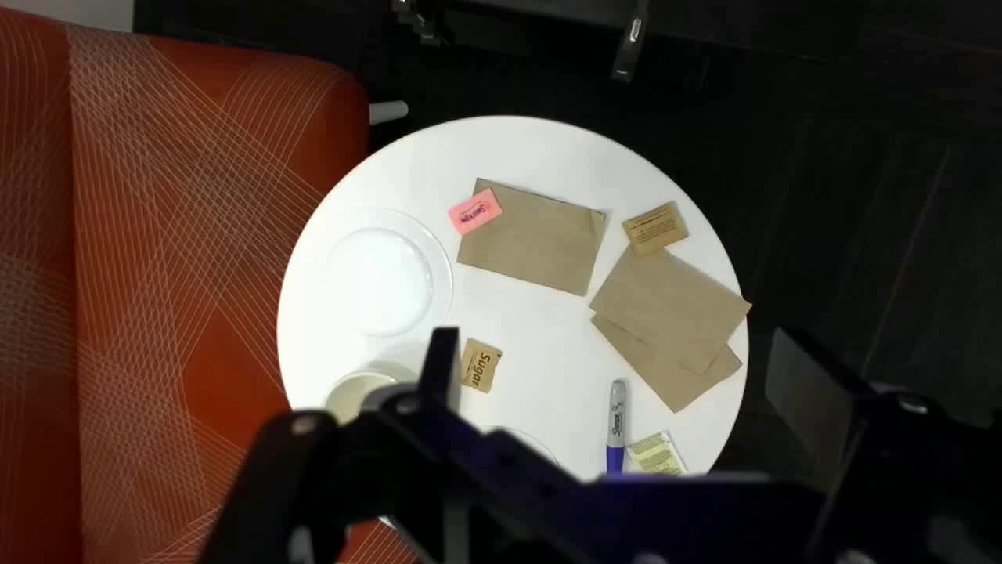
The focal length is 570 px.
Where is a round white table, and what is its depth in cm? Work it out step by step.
Pixel: (541, 338)
Edge pixels: (300, 235), (747, 342)
Apparent size = sqrt((747 - 300)**2 + (342 - 235)**2) = 460 px
True size ~ 57.1 cm
Depth = focal length * true size / apparent size = 570 * 57.1 / 460 = 70.8 cm
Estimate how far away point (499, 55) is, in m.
1.418
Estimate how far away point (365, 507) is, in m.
0.115
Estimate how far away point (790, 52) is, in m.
0.549
